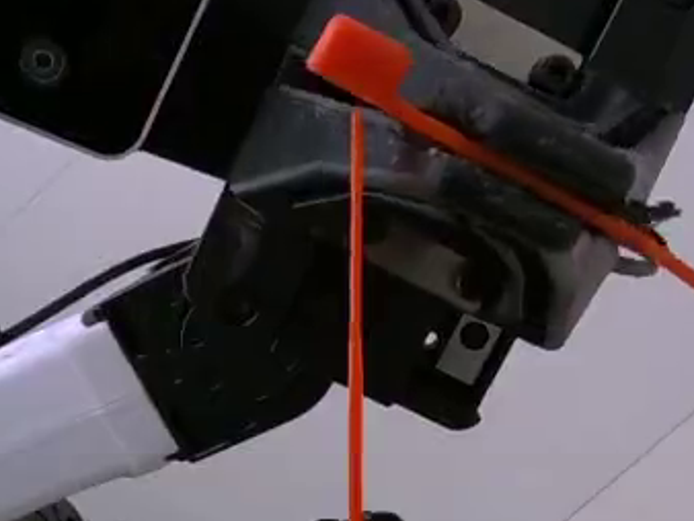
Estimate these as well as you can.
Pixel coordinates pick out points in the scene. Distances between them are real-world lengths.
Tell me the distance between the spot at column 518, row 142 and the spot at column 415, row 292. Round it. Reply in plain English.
Between the spot at column 518, row 142 and the spot at column 415, row 292, the distance is 9 cm.

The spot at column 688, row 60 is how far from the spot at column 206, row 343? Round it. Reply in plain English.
From the spot at column 206, row 343 to the spot at column 688, row 60 it is 15 cm.

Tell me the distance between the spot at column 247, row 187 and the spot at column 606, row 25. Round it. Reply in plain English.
The segment joining the spot at column 247, row 187 and the spot at column 606, row 25 has a length of 7 cm.

